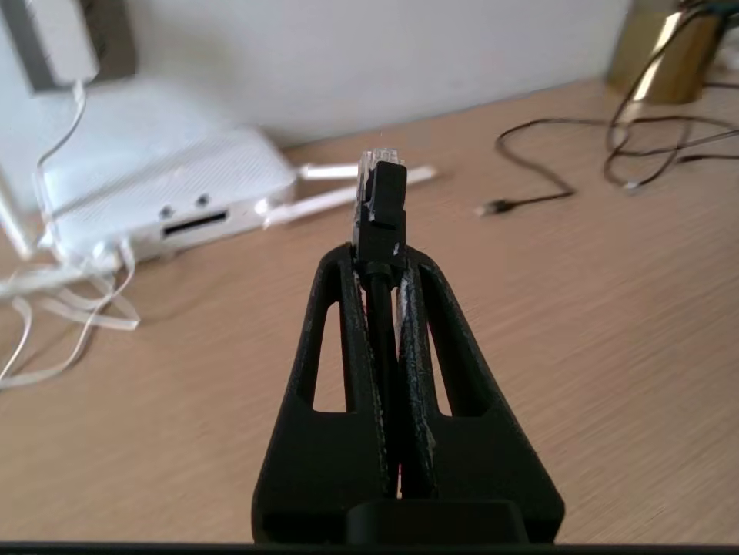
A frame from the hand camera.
3D dist the bench @ (610,309) to the router @ (164,184):
36.0 centimeters
front-most of the spot at (481,142), the router @ (164,184):
the router @ (164,184)
the bench @ (610,309) depth estimate:
37.5 centimeters
the spot at (713,473) depth estimate:
28.7 centimeters
distant one of the spot at (82,502), the spot at (625,354):
the spot at (625,354)
deeper object, the spot at (121,234) vs the spot at (152,399):
the spot at (121,234)
viewer distance to the spot at (670,491):
27.8 centimeters
